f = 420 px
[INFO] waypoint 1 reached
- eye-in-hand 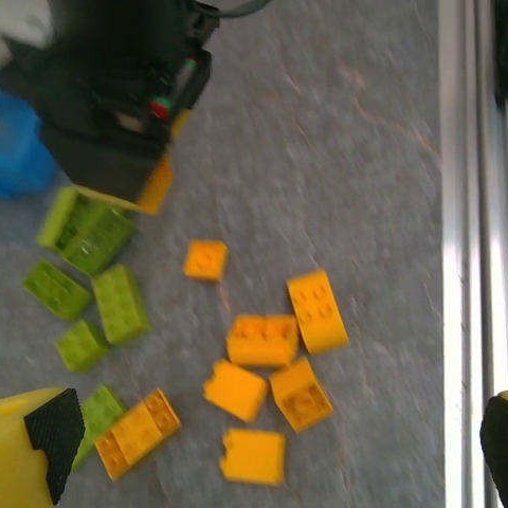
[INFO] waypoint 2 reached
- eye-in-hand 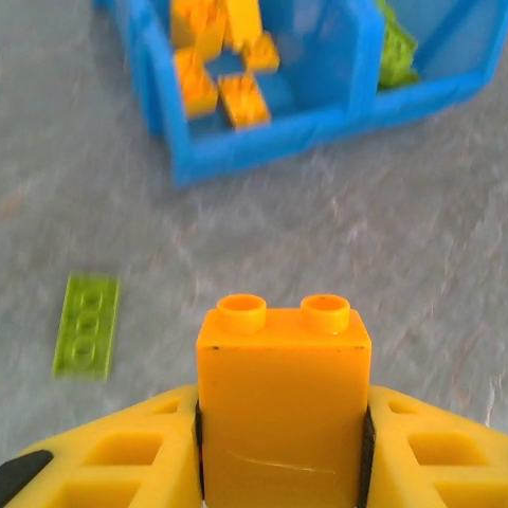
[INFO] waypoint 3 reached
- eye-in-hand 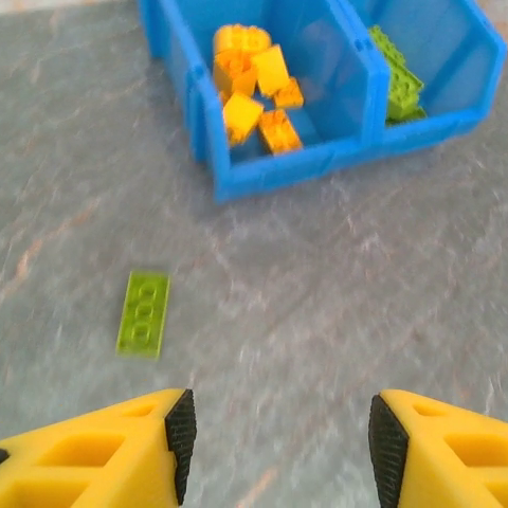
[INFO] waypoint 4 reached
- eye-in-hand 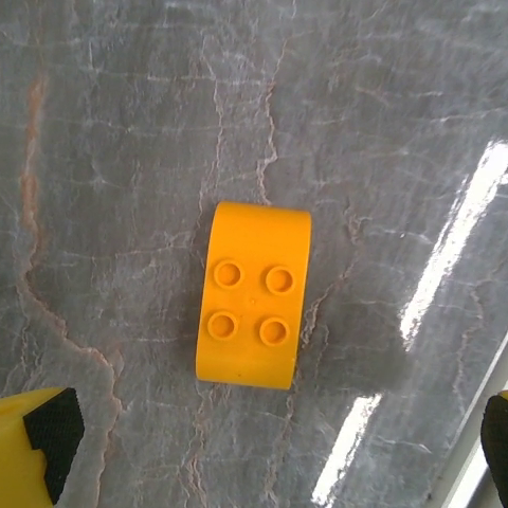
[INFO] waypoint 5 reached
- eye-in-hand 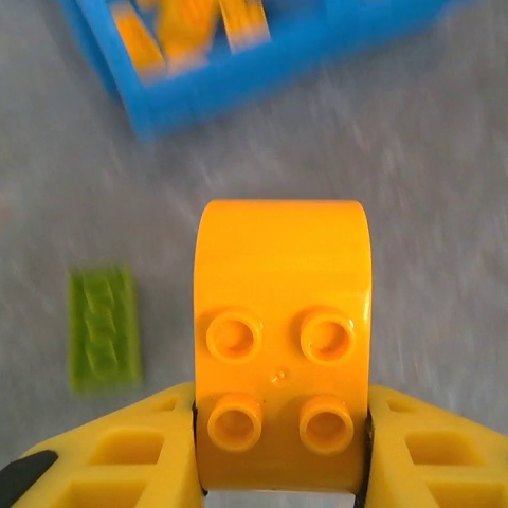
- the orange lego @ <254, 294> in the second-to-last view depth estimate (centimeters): 13.1
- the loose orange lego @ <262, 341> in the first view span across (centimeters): 5.3
